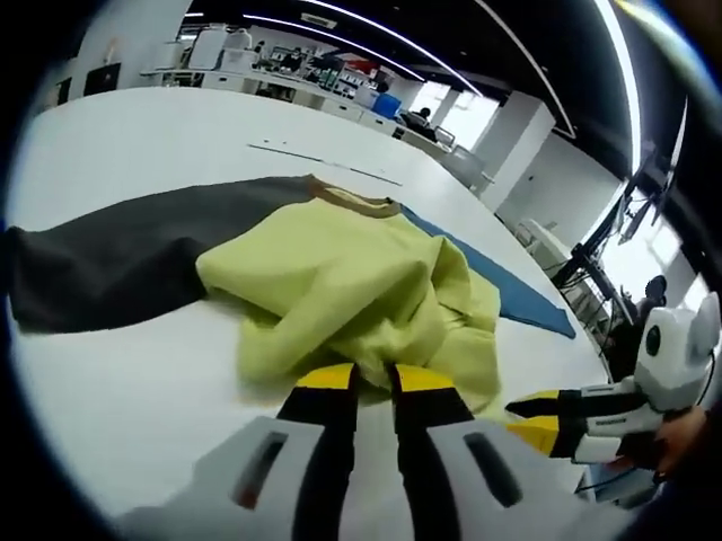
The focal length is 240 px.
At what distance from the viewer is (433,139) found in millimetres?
2524

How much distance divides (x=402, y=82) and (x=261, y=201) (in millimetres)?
7677

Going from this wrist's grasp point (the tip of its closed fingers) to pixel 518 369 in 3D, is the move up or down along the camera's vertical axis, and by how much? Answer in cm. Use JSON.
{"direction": "down", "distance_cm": 5.9}

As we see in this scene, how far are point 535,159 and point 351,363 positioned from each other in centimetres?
564.9

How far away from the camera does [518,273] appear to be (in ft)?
1.359

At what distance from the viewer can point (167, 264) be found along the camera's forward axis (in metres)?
0.108

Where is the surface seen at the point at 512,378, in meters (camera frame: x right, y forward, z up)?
(0.137, 0.185, -0.110)

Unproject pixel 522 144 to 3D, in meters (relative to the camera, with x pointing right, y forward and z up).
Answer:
(2.721, 3.268, 2.180)

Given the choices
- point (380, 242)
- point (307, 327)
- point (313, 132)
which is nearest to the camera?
point (307, 327)

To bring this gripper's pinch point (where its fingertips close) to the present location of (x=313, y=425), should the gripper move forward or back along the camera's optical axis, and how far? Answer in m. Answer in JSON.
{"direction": "back", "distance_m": 0.061}

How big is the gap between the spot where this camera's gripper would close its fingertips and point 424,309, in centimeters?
4.1

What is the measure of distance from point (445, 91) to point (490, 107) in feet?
5.157

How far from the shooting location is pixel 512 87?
3.095 meters

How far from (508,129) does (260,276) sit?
189.67 inches

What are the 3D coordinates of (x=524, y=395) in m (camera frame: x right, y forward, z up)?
(0.149, 0.173, -0.128)

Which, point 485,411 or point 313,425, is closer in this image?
point 313,425

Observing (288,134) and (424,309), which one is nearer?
(424,309)

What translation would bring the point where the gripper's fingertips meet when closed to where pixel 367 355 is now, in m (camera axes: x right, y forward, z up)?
(0.000, -0.010, 0.005)

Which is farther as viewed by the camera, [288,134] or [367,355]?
[288,134]

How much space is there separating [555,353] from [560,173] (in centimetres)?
512.3

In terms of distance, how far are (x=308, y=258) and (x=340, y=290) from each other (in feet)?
0.191

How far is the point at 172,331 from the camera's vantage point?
91 millimetres

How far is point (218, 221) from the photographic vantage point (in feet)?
0.519

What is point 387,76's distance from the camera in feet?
12.887

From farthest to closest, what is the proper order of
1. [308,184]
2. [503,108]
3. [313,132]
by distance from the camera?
1. [503,108]
2. [313,132]
3. [308,184]

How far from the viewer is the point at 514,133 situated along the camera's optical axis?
127.02 inches

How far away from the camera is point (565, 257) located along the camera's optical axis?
1470 mm
